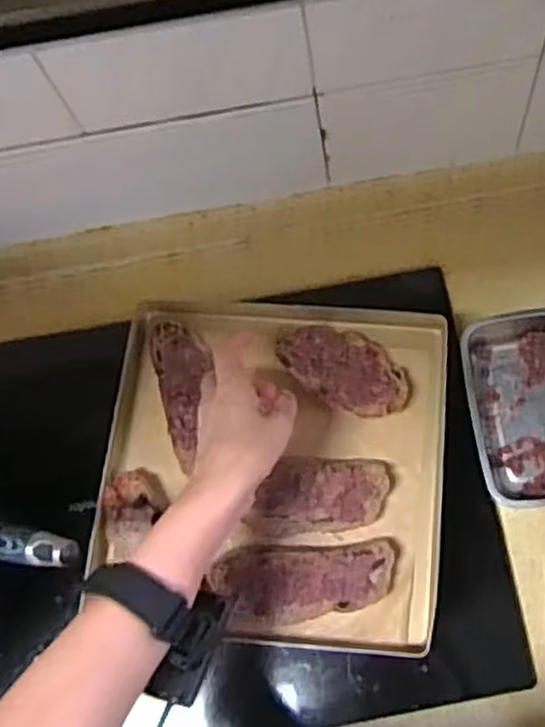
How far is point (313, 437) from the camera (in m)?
0.606
